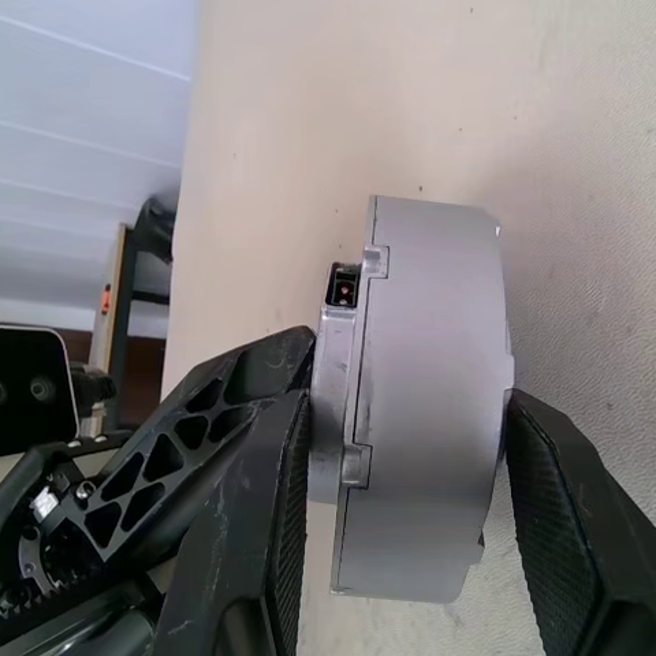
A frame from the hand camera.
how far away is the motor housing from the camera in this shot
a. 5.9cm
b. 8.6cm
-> b
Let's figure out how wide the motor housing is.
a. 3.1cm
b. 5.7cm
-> a
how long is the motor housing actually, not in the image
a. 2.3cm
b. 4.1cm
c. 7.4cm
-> c
